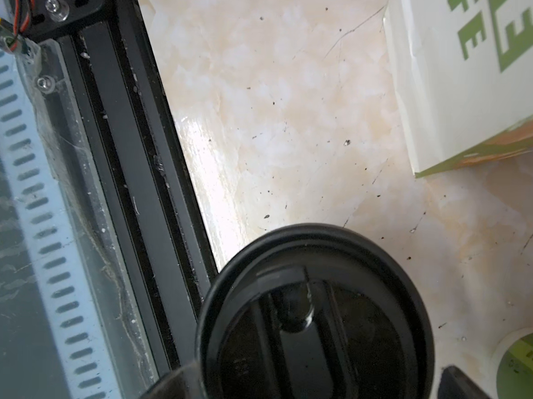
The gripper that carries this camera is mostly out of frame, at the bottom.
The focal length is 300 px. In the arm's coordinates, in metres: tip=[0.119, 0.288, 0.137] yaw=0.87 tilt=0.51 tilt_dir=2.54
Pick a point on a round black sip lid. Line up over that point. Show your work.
Round black sip lid: at (315, 345)
Going straight down, the gripper lands at: (307, 376)
Gap right in the image ≈ 0.002 m
Gap up in the image ≈ 0.010 m
Image right, in the arm's axes = (cos(yaw), sin(yaw)) = (cos(0.87), sin(0.87)) = (0.645, 0.764)
Image up, in the arm's axes = (-sin(yaw), cos(yaw)) = (-0.764, 0.645)
Move = gap right × image right + gap up × image up = 0.002 × (0.645, 0.764) + 0.010 × (-0.764, 0.645) = (-0.006, 0.008) m
Target = tip + move = (0.119, 0.288) + (-0.006, 0.008) = (0.113, 0.296) m
Distance to move = √((-0.006)² + 0.008²) = 0.010 m
Lined up before the move (within 0.02 m)? 0.010 < 0.02, so yes
